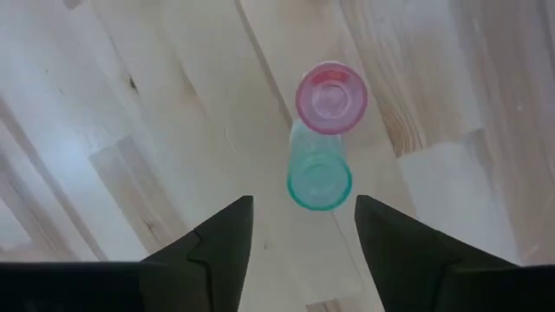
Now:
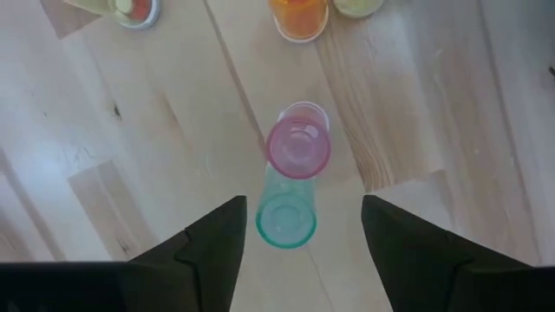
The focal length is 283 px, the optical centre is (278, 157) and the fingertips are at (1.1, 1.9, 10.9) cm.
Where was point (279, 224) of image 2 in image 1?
[313, 184]
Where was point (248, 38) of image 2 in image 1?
out of view
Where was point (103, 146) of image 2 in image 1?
[121, 123]
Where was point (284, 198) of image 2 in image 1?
[316, 158]
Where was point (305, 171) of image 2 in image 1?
[340, 124]
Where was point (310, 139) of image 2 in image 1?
[344, 90]
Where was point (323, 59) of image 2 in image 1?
[348, 13]
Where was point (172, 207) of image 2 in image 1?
[195, 184]
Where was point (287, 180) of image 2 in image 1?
[318, 138]
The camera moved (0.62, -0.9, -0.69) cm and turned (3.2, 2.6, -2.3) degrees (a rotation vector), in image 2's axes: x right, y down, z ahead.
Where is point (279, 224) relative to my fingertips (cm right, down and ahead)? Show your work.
In image 1: (313, 184)
Lens distortion: small
Without the rotation = (313, 184) rotated by (-3.2, -2.6, 2.3) degrees = (299, 201)
Disparity in y = 201 − 224 = -23 px
Pixels from centre = 201 − 157 = 44 px
Depth = (focal length × move down − pixels from centre × move ahead) / disparity = (283 × (-0.9) − 44 × (-0.69)) / (-23) = (-254.7 − (-30.36)) / (-23) = -224.34 / (-23) = 9.8 cm
Right of the camera = (x − centre x) × depth / focal length = (279 − 278) × 9.8 / 283 = 0.0 cm
Down from the camera = (y − centre y) × depth / focal length = (224 − 157) × 9.8 / 283 = 2.3 cm
Offset = (right, down, depth) − fingertips = (0.0, 2.3, 9.8) − (1.1, 1.9, 10.9) = (-1.1, 0.4, -1.1) cm
Between the fingers? yes
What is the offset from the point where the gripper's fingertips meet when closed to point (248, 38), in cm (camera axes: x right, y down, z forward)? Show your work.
In image 1: out of view, so can't triangulate
Depth ≈ 14.8 cm
Right of the camera = (x − centre x) × depth / focal length = (248 − 278) × 14.8 / 283 = -1.6 cm
Down from the camera = (y − centre y) × depth / focal length = (38 − 157) × 14.8 / 283 = -6.2 cm
Offset = (right, down, depth) − fingertips = (-1.6, -6.2, 14.8) − (1.1, 1.9, 10.9) = (-2.7, -8.1, 3.9) cm
Between the fingers? no
